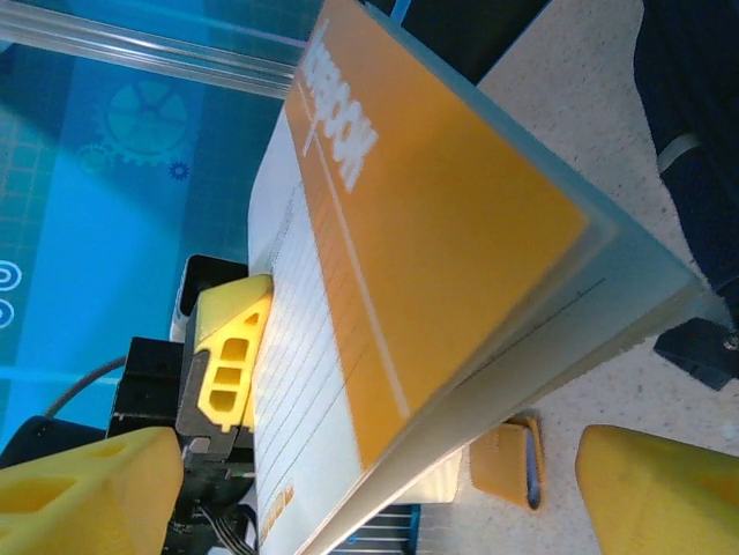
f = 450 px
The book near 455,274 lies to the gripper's right.
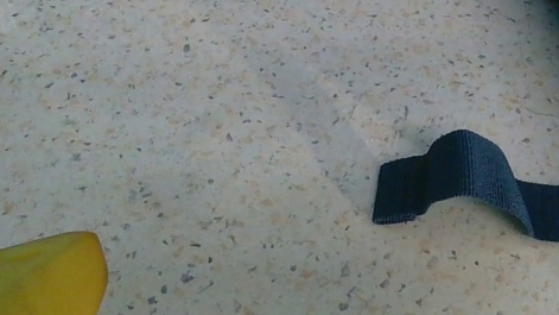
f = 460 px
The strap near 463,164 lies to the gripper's right.
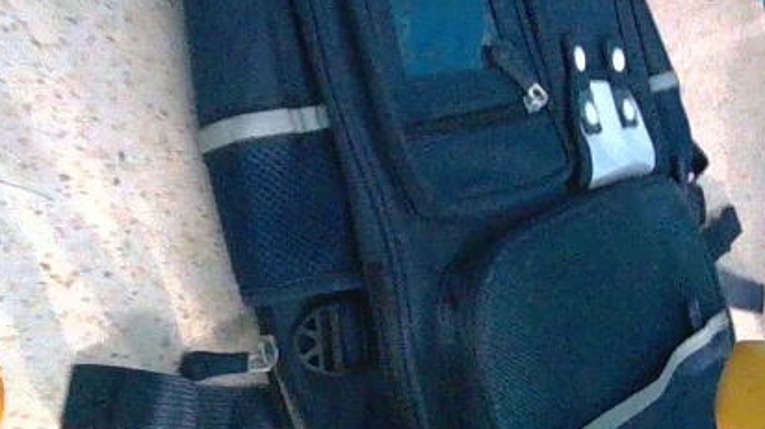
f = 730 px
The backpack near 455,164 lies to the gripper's right.
